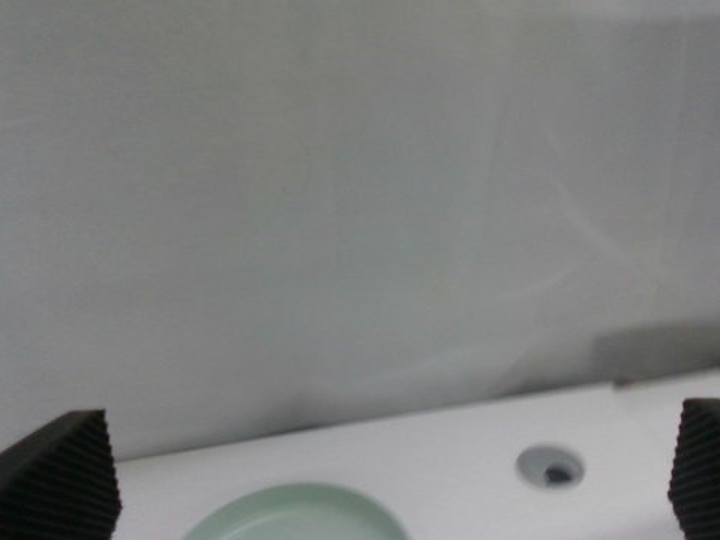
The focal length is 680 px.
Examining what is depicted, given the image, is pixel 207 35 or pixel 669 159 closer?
pixel 207 35

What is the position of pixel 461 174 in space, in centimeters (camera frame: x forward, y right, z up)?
(59.6, 8.9, 8.4)

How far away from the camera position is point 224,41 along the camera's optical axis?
0.51 meters

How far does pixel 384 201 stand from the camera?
589 mm

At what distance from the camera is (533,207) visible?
2.060 ft

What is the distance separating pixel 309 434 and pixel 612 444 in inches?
10.80

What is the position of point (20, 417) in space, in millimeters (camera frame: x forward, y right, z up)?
(604, -300, -131)

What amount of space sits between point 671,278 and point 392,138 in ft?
1.12

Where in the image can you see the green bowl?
(297,519)

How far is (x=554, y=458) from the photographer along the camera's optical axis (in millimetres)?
586

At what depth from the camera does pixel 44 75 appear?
499 mm

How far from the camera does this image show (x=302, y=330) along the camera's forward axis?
0.63 meters

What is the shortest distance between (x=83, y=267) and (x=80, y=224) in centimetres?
3.8

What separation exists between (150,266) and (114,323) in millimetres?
62

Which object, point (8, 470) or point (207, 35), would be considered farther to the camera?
point (207, 35)

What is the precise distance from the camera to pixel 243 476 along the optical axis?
59.8cm

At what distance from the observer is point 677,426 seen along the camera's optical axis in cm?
63.1

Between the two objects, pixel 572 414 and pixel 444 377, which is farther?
pixel 444 377
